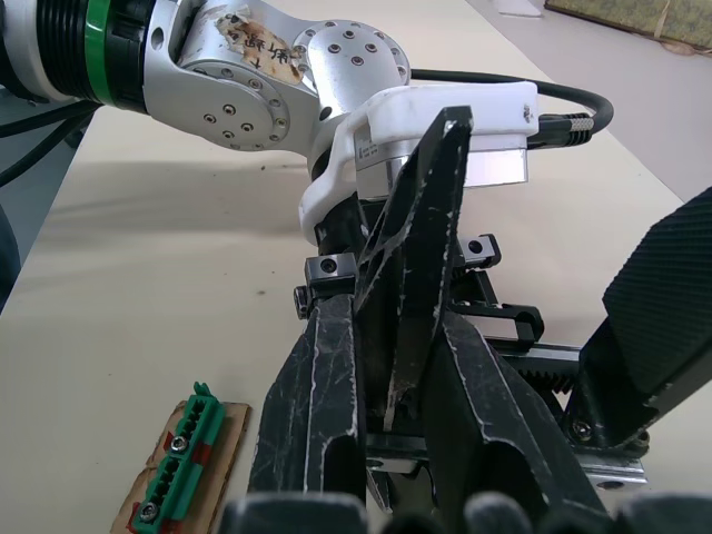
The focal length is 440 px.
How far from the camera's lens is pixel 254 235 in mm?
232

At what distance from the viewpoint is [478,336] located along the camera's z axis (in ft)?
0.25

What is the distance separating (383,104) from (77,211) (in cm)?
20.3

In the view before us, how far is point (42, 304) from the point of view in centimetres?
19.0

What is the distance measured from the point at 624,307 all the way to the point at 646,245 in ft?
0.05

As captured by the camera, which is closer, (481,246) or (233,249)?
(481,246)

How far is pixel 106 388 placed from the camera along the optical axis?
167 millimetres

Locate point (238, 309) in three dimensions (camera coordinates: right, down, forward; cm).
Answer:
(-5.6, 2.1, 19.7)

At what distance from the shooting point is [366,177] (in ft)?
0.40

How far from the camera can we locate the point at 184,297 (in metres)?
0.20

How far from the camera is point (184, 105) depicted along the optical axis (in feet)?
0.59

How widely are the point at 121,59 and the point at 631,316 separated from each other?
192 mm

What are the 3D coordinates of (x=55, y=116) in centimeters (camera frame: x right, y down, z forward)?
(-14.8, -7.1, 20.8)

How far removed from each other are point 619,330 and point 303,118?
14.3 centimetres

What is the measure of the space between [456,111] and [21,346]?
196 millimetres

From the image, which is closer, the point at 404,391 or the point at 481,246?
the point at 404,391

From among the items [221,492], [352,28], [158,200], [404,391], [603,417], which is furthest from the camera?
[158,200]

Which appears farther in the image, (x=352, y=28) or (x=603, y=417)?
(x=352, y=28)

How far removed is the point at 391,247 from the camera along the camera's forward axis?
0.229 feet

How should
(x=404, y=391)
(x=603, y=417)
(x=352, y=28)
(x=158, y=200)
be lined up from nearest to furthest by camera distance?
1. (x=404, y=391)
2. (x=603, y=417)
3. (x=352, y=28)
4. (x=158, y=200)

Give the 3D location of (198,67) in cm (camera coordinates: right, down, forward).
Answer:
(-6.5, -7.7, 17.1)

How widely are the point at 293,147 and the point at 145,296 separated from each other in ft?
0.31

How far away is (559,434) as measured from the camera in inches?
2.41
